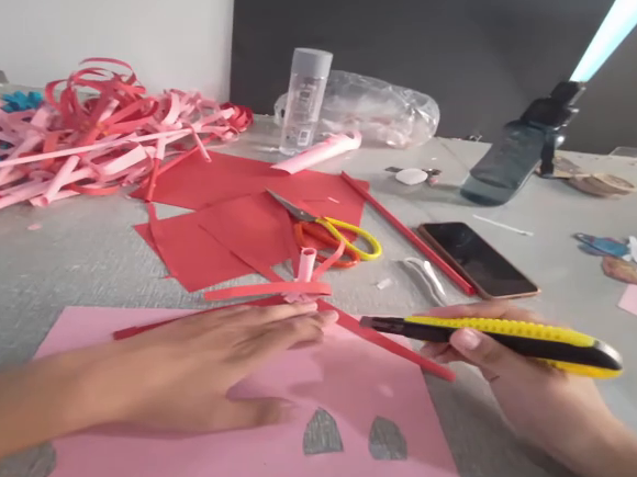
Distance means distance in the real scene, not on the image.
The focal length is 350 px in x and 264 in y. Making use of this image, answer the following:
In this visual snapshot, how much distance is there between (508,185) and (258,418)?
563 millimetres

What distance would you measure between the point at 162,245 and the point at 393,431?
0.314 metres

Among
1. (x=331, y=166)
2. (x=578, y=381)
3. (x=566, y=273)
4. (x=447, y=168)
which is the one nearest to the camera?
(x=578, y=381)

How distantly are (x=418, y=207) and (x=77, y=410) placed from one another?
49.7cm

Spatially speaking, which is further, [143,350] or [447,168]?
[447,168]

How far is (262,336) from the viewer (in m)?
0.250

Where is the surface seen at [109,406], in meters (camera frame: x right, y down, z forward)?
(-0.119, 0.127, 0.183)

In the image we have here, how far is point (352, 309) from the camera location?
0.336m

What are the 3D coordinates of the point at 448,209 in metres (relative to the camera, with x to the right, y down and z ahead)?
(0.203, -0.058, 0.557)

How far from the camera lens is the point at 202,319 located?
26.9 centimetres

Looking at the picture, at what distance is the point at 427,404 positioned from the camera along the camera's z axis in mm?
262

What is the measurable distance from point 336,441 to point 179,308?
0.188 meters

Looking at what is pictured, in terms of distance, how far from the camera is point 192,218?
0.420m

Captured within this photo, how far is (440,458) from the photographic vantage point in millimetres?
229

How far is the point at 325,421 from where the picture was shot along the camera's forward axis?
0.237 meters

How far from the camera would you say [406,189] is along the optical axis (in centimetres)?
59.6

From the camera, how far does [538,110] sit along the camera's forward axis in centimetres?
49.1

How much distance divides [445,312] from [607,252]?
1.399 feet

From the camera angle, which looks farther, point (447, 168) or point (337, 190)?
point (447, 168)

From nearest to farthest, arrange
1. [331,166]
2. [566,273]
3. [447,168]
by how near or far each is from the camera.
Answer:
[566,273] < [331,166] < [447,168]

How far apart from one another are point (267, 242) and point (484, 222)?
33.9 centimetres

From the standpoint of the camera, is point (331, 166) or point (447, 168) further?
point (447, 168)

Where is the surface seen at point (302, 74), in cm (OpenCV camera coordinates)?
(-2.5, -32.6, 54.1)
